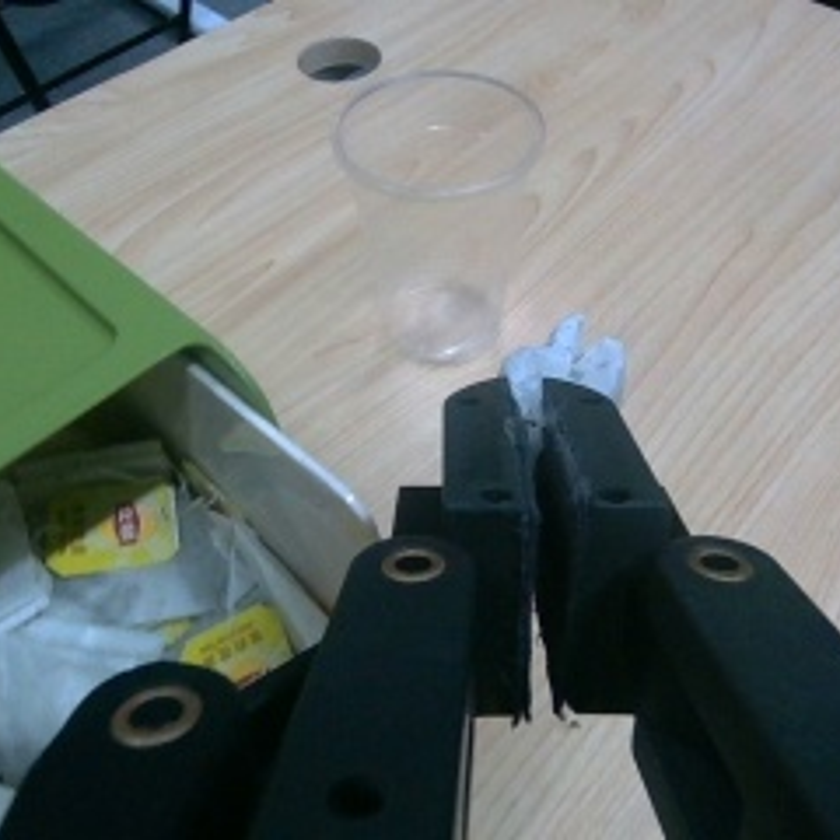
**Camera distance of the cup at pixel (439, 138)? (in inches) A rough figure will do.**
11 inches

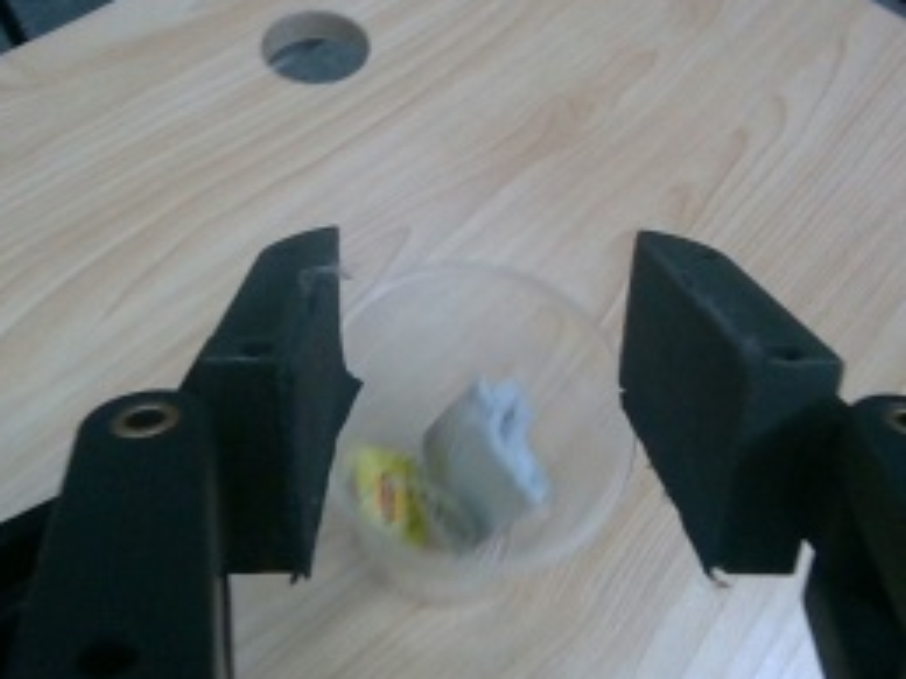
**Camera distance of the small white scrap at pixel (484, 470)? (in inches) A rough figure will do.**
8 inches

